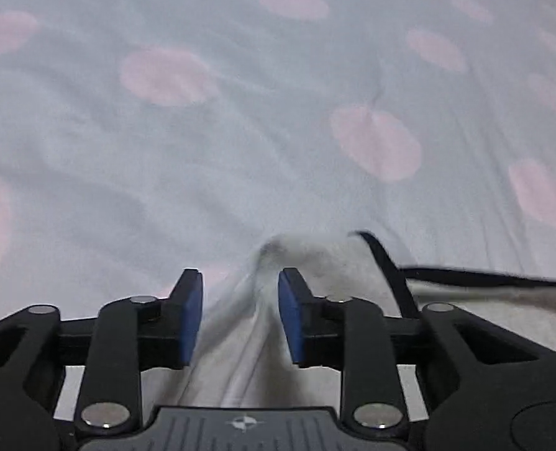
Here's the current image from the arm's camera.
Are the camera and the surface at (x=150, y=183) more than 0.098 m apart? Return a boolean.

True

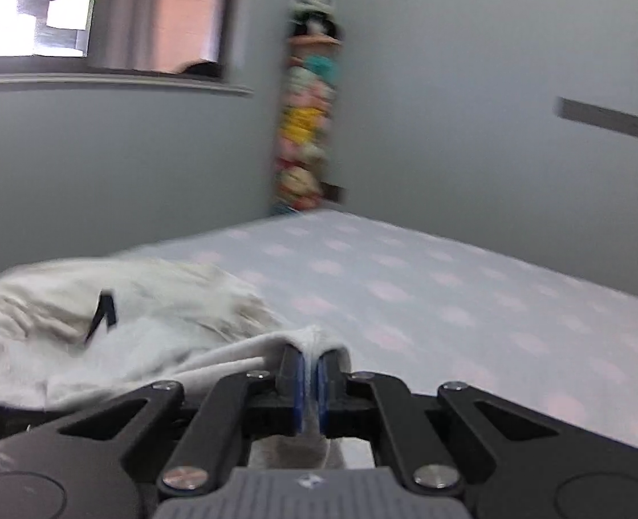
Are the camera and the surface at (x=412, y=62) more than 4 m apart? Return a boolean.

False

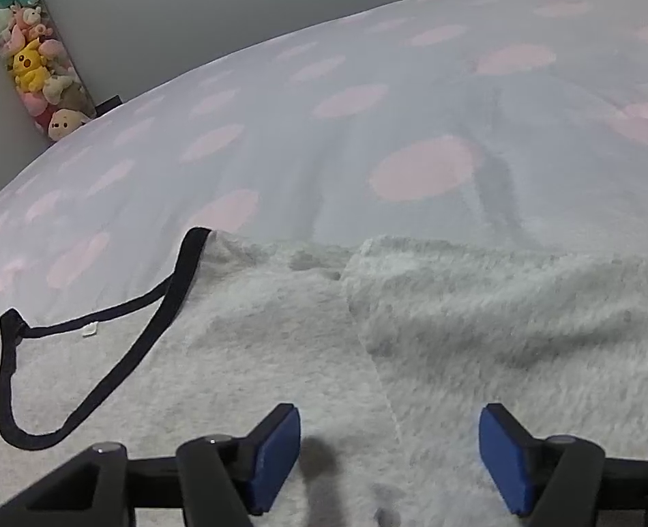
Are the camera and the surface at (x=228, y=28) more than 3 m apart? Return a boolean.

False

